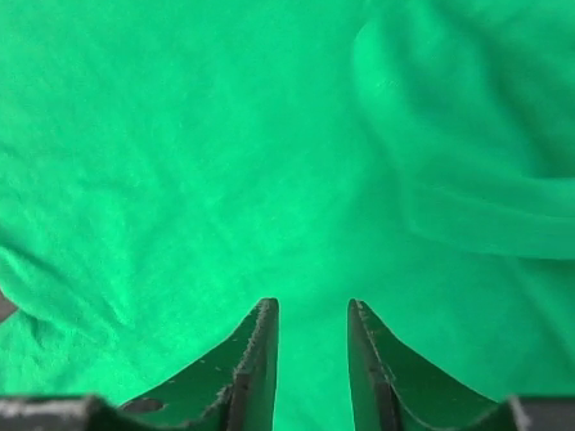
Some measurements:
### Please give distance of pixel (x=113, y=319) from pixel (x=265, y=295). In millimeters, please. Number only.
79

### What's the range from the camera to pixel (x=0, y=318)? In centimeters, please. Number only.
26.9

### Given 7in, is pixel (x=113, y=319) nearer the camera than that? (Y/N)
N.

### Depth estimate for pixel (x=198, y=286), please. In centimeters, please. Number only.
23.7

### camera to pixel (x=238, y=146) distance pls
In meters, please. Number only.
0.220

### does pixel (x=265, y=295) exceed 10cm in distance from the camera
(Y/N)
Y.

